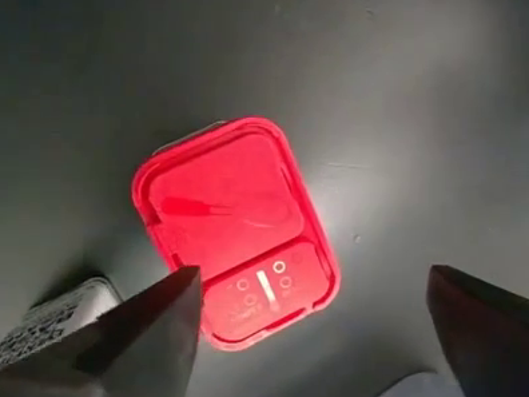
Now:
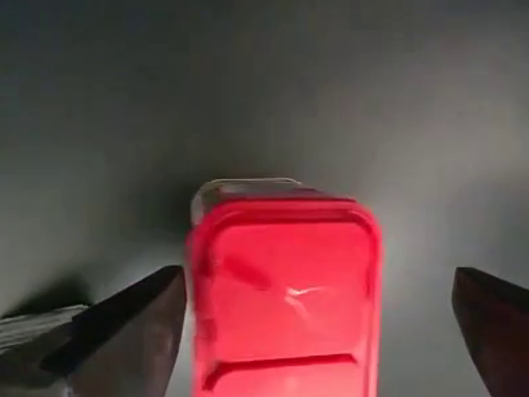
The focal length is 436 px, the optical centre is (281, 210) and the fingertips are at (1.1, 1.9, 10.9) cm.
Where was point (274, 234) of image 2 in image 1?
[192, 169]
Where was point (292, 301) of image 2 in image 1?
[231, 214]
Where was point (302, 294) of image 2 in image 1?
[237, 206]
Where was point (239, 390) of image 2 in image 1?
[224, 298]
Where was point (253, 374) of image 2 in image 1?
[229, 282]
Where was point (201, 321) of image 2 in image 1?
[168, 256]
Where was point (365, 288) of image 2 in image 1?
[285, 180]
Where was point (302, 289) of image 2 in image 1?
[235, 202]
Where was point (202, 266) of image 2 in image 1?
[152, 217]
